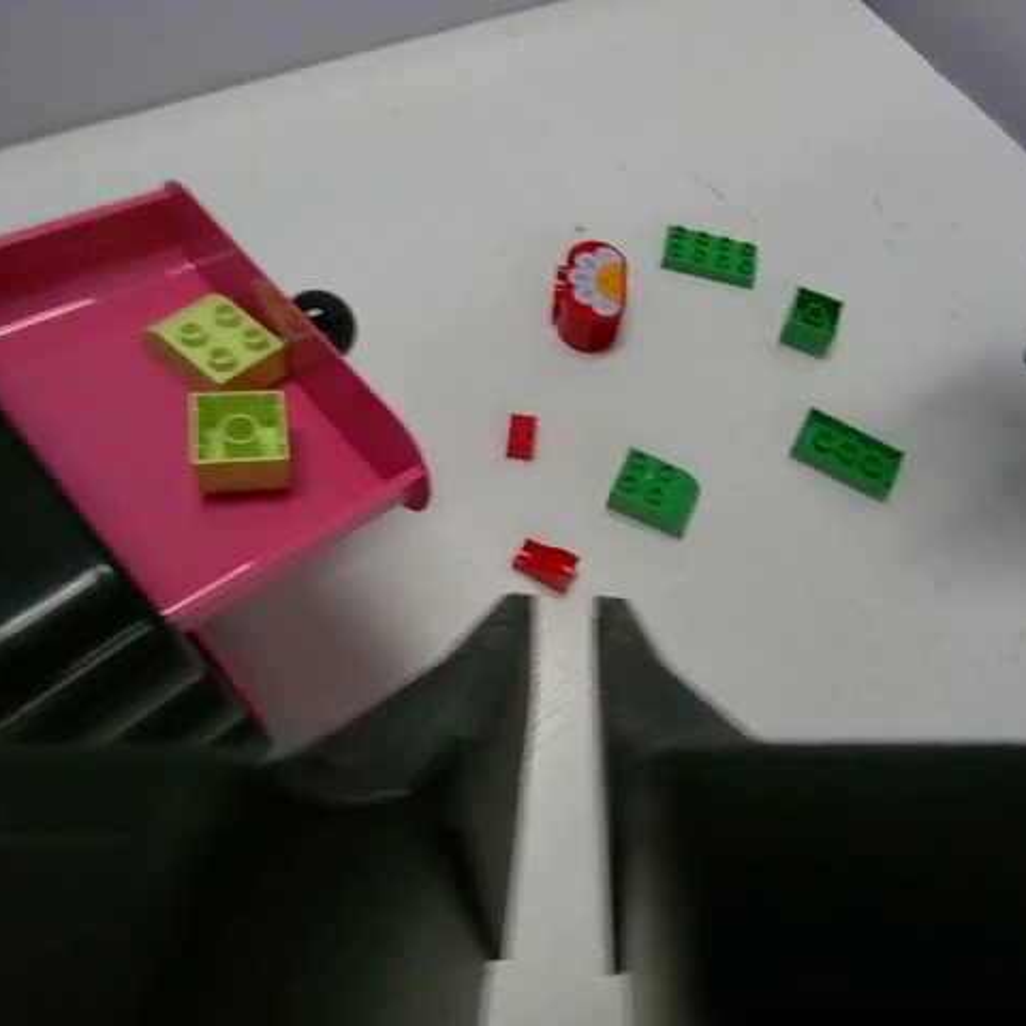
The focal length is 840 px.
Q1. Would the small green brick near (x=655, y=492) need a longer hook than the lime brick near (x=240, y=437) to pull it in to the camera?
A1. yes

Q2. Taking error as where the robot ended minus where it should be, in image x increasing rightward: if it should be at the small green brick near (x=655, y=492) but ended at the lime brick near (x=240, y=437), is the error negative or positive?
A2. negative

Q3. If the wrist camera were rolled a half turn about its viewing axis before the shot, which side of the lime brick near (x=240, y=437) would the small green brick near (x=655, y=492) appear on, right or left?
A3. left

